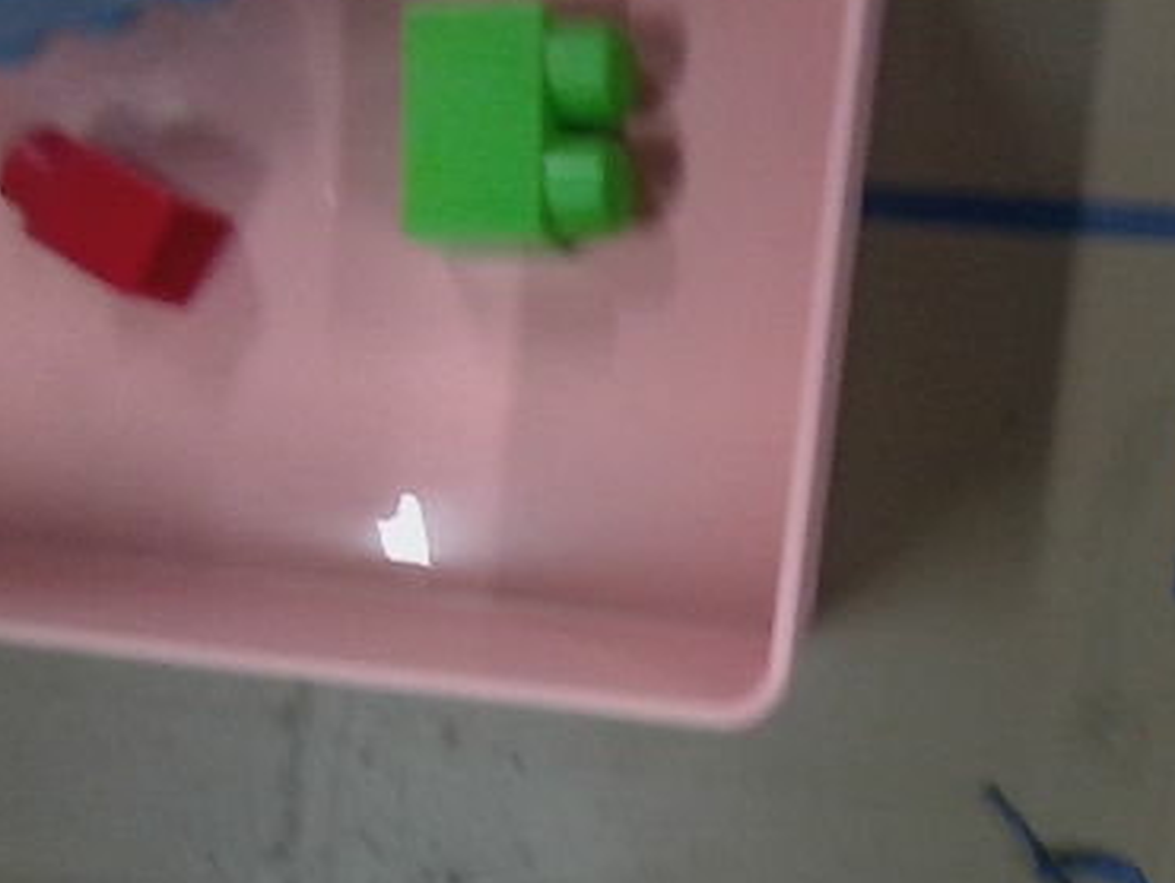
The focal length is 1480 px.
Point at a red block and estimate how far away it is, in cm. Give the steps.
Position in the image: (144, 239)
Endpoints: (80, 265), (132, 167)
Size in the image = √((132 - 80)² + (265 - 167)²) = 111 px
Physical size ≈ 3.1 cm
Depth = focal length · physical size / size in the image = 1480 · 3.1 / 111 = 41.3 cm
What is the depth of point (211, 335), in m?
0.436
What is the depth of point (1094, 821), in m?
0.415
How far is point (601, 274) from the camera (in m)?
0.420
